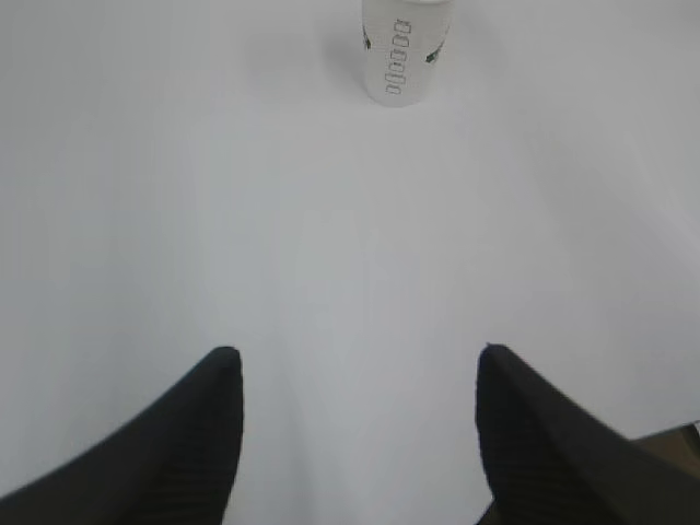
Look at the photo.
> What distance is the cup at (405, 49) from the camera at?
A. 163 mm B. 411 mm C. 259 mm
B
> At what distance from the camera does the point at (342, 188) appear?
A. 430 mm B. 897 mm C. 206 mm
A
> What is the depth separation between the point at (540, 504) and the point at (359, 259), the farther of the two?
A. 705 mm B. 468 mm C. 310 mm
C
> From the camera, how far is the point at (300, 76)?
A. 46 mm B. 102 mm C. 493 mm D. 224 mm
C
> I need to know if the point at (138, 442) is closer than 40 mm to the camera.
A. Yes B. No
B
> Report the point-to-point distance between the point at (359, 259) and the cup at (405, 49).
A. 164 mm B. 583 mm C. 309 mm D. 1099 mm
A
